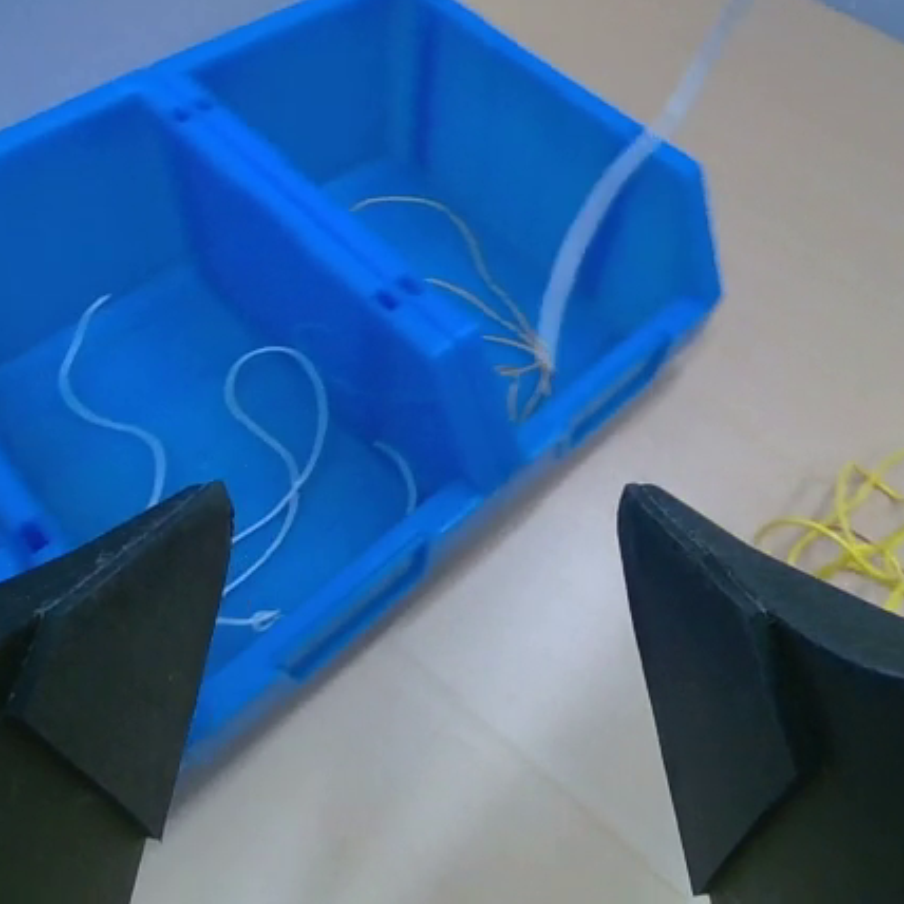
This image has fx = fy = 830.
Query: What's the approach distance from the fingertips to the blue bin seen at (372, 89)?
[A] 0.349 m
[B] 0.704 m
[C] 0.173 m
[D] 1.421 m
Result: [A]
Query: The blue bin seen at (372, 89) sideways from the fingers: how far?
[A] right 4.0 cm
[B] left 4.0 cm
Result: [B]
